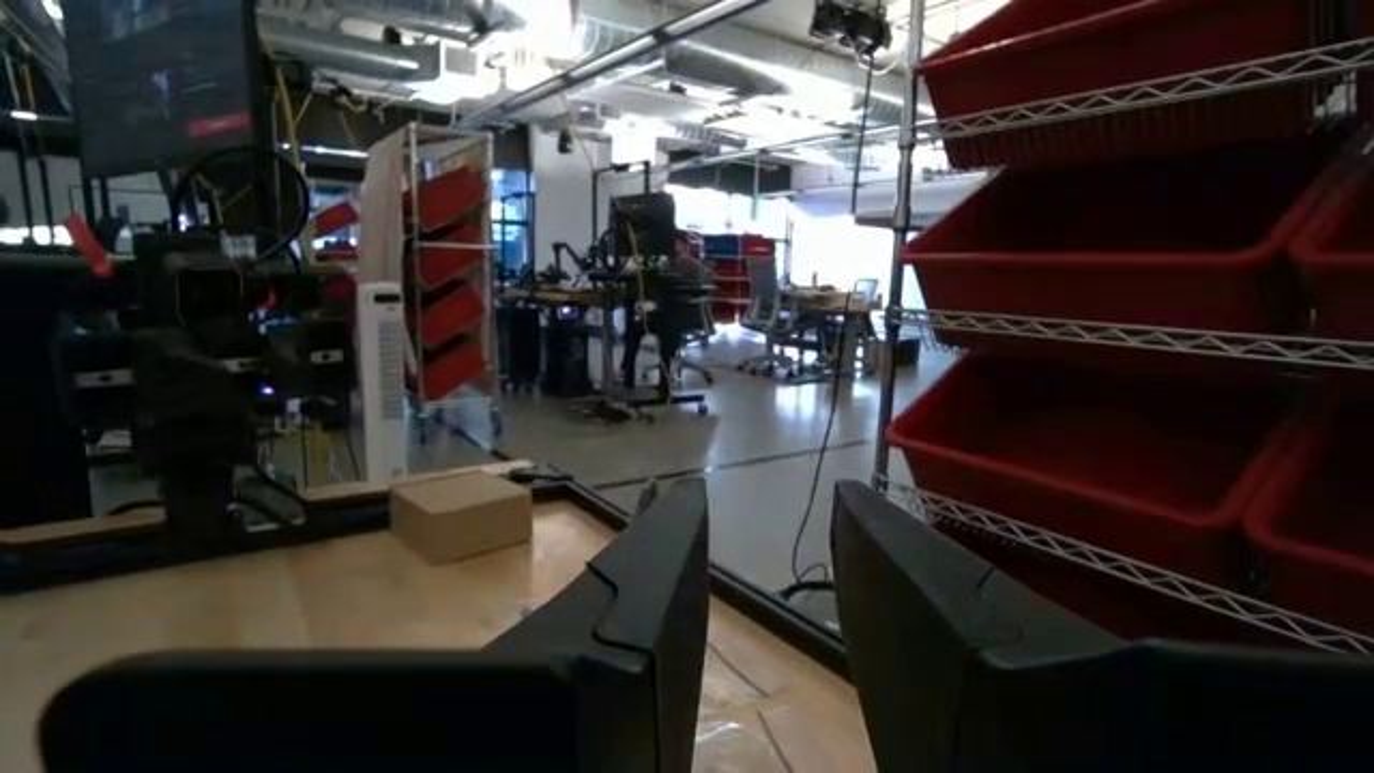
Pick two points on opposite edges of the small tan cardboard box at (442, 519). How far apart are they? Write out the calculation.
True span ≈ 14.0 cm
Endpoints: (391, 528), (531, 505)
Span in the image = sqrt((531 - 391)^2 + (528 - 505)^2) = 142 px
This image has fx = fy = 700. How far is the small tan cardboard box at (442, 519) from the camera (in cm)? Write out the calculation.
Depth = focal length * true span / span in the image = 700 * 14.0 / 142 = 69.0 cm
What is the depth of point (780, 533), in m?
2.896
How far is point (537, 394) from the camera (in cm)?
553.5
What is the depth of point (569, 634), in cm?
6.1
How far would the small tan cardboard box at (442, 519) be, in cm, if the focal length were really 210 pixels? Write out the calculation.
Depth = focal length * true span / span in the image = 210 * 14.0 / 142 = 20.7 cm
